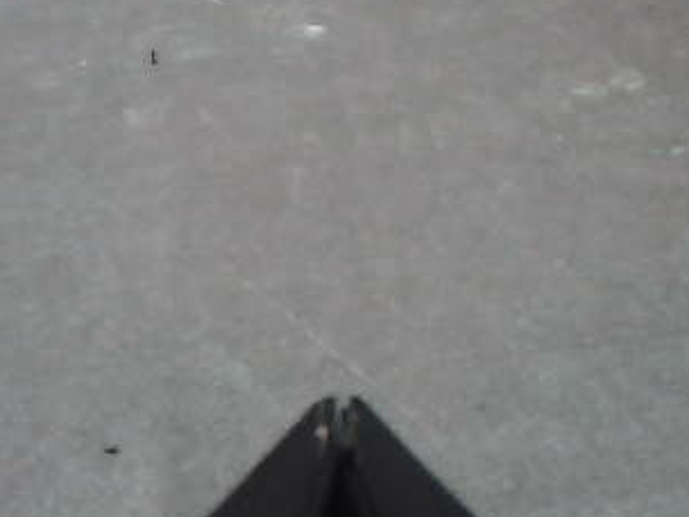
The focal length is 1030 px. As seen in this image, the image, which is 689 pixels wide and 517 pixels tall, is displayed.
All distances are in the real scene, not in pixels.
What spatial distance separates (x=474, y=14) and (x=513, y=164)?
0.138 meters

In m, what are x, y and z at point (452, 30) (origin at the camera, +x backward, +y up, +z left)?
(-0.479, 0.107, -0.050)

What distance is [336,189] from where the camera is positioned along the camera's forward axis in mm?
376

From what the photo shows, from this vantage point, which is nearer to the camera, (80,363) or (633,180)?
(80,363)

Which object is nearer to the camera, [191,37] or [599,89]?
[599,89]

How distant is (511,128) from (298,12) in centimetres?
15.5

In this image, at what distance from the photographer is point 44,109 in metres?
0.441

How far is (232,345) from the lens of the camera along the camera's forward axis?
1.013ft

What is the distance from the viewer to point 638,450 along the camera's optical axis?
26.7 cm

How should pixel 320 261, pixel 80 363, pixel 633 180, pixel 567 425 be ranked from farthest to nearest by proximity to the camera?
pixel 633 180 > pixel 320 261 > pixel 80 363 > pixel 567 425

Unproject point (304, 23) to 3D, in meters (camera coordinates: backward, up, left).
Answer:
(-0.497, 0.114, 0.019)

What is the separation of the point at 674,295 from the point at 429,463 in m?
0.100

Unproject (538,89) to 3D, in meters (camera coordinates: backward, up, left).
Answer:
(-0.428, 0.071, -0.081)

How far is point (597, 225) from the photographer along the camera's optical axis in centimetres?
34.7

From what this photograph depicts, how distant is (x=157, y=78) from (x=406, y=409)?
236 millimetres

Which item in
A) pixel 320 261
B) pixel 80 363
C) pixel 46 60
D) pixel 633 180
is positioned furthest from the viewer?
pixel 46 60

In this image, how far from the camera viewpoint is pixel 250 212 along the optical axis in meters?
0.367

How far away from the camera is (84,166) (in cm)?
39.9

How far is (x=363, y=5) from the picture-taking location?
1.667ft

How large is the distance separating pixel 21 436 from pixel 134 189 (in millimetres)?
125

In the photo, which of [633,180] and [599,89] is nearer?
[633,180]

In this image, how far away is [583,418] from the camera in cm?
27.7

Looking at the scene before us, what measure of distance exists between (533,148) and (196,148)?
0.132 m
